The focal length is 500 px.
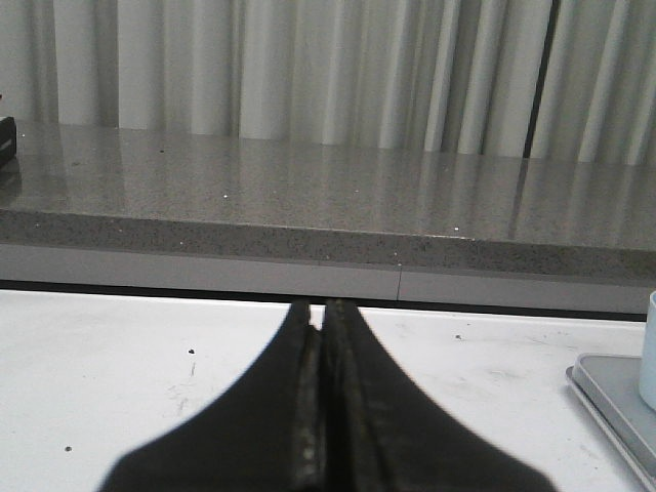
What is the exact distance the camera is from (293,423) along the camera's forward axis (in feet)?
0.222

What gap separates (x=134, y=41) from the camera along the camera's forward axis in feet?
3.285

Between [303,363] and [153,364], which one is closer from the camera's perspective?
[303,363]

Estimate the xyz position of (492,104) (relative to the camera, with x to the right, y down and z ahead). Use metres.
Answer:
(0.342, -0.249, 1.055)

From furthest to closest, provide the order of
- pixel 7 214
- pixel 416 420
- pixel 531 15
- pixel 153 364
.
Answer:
pixel 531 15
pixel 7 214
pixel 153 364
pixel 416 420

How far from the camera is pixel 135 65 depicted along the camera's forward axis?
101.5 cm

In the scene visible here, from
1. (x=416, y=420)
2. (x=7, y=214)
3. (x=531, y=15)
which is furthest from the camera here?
(x=531, y=15)

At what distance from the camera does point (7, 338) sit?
1.598 ft

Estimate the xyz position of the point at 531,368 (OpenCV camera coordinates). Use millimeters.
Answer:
(203, 145, 506)

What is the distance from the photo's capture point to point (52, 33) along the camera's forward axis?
1023mm

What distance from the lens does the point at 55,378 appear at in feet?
1.424

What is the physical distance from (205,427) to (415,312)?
0.555 m

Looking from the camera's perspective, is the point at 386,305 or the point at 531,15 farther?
the point at 531,15

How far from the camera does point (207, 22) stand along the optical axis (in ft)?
3.237

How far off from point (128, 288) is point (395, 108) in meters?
0.641

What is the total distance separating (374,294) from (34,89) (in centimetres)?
87.4

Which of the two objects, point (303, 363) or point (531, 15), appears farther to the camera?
point (531, 15)

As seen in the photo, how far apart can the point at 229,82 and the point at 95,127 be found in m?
0.308

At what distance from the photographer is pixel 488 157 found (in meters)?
1.088

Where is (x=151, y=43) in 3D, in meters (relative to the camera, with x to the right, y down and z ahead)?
(-0.355, -0.359, 1.012)

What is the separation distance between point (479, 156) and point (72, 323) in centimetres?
86.5

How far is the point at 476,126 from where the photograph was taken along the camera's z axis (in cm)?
104.9

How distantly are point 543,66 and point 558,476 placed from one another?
34.47 inches
